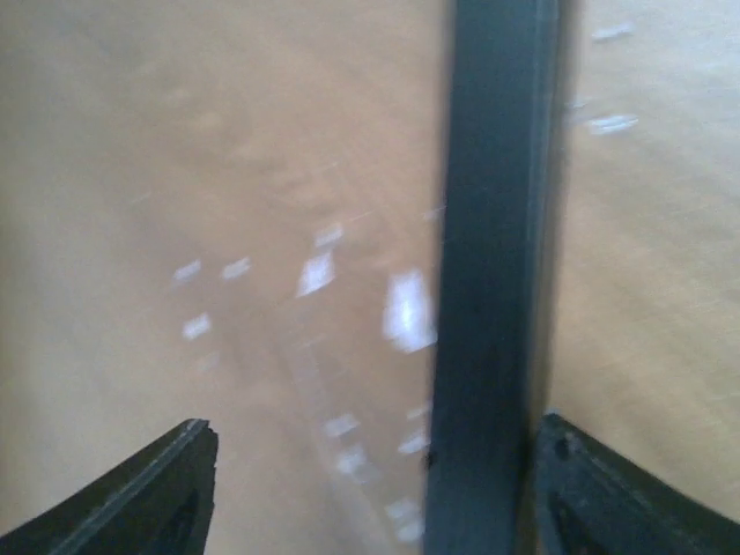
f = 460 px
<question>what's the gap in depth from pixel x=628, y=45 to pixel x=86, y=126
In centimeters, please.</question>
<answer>~11.2 cm.</answer>
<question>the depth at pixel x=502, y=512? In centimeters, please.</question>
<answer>~11.5 cm.</answer>
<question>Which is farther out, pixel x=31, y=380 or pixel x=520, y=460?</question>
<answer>Pixel x=31, y=380.</answer>
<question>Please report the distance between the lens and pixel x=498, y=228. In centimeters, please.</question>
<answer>~11.3 cm.</answer>
